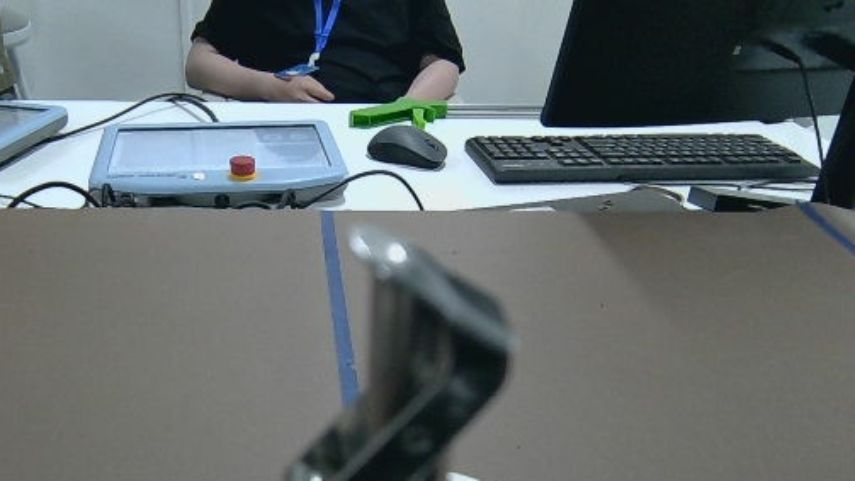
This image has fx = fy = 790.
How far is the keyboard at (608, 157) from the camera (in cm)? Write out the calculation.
Real size ~ 44.5 cm
Edges: (473, 158), (801, 156)
Size in pixels = sqrt((801 - 473)**2 + (158 - 156)**2) = 328 px
Distance from the camera = focal length * real size / size in pixels = 790 * 44.5 / 328 = 107.2 cm
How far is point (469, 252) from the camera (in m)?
0.581
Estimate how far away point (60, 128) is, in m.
1.086
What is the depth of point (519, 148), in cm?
104.9
